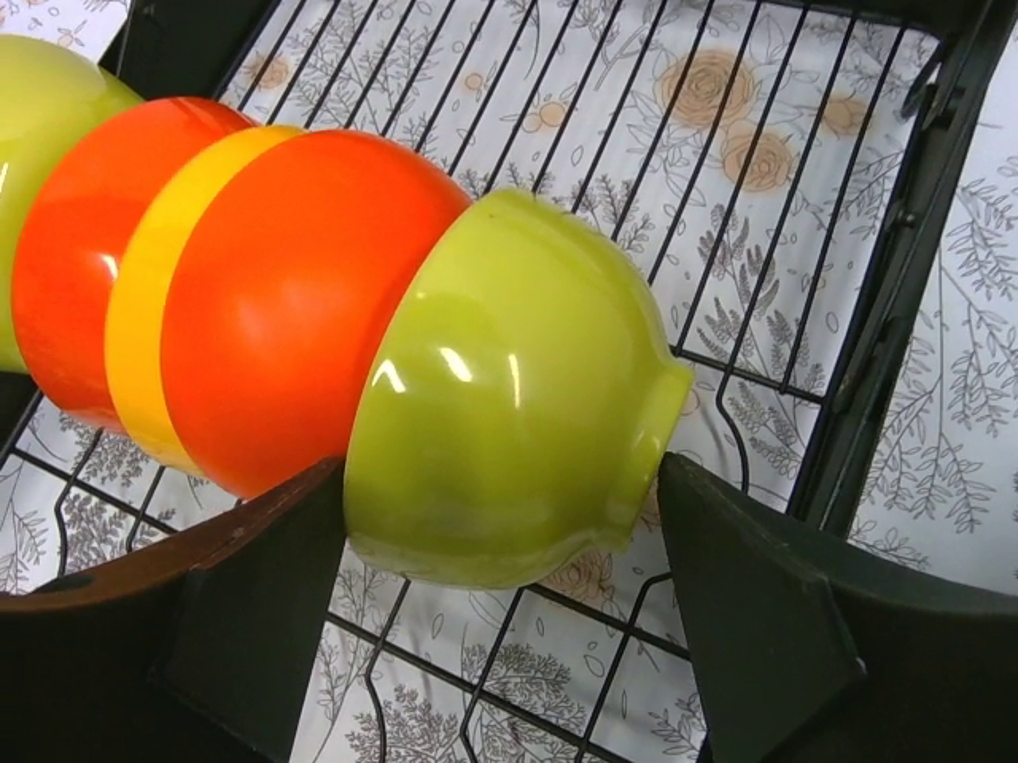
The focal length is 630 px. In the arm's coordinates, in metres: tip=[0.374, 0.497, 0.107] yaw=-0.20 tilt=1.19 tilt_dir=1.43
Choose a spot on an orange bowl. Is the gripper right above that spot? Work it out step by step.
Orange bowl: at (303, 258)
Spot straight below the gripper: (503, 468)
Error right in the picture: about -0.037 m
Error up in the picture: about 0.040 m
Picture right, in the arm's axes = (cos(yaw), sin(yaw)) = (cos(-0.20), sin(-0.20)) = (0.980, -0.199)
Picture up, in the arm's axes = (-sin(yaw), cos(yaw)) = (0.199, 0.980)
Move = error right * picture right + error up * picture up = -0.037 * (0.980, -0.199) + 0.040 * (0.199, 0.980) = (-0.028, 0.047) m
Target = tip + move = (0.374, 0.497) + (-0.028, 0.047) = (0.346, 0.544) m
Distance to move = sqrt((-0.028)^2 + 0.047^2) = 0.055 m
Lined up (within 0.02 m)? 0.055 >= 0.02, so no
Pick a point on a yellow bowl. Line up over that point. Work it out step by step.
Yellow bowl: at (528, 388)
Spot straight below the gripper: (503, 468)
Error right in the picture: about 0.010 m
Error up in the picture: about 0.009 m
Picture right, in the arm's axes = (cos(yaw), sin(yaw)) = (cos(-0.20), sin(-0.20)) = (0.980, -0.199)
Picture up, in the arm's axes = (-sin(yaw), cos(yaw)) = (0.199, 0.980)
Move = error right * picture right + error up * picture up = 0.010 * (0.980, -0.199) + 0.009 * (0.199, 0.980) = (0.012, 0.007) m
Target = tip + move = (0.374, 0.497) + (0.012, 0.007) = (0.386, 0.504) m
Distance to move = sqrt(0.012^2 + 0.007^2) = 0.014 m
Lined up to begin with (within 0.02 m)? 0.014 < 0.02, so yes
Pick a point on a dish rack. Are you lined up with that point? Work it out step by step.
Dish rack: at (185, 46)
Spot straight below the gripper: (503, 468)
Error right in the picture: about -0.136 m
Error up in the picture: about 0.183 m
Picture right, in the arm's axes = (cos(yaw), sin(yaw)) = (cos(-0.20), sin(-0.20)) = (0.980, -0.199)
Picture up, in the arm's axes = (-sin(yaw), cos(yaw)) = (0.199, 0.980)
Move = error right * picture right + error up * picture up = -0.136 * (0.980, -0.199) + 0.183 * (0.199, 0.980) = (-0.097, 0.206) m
Target = tip + move = (0.374, 0.497) + (-0.097, 0.206) = (0.277, 0.703) m
Distance to move = sqrt((-0.097)^2 + 0.206^2) = 0.228 m
Lined up (within 0.02 m)? 0.228 >= 0.02, so no
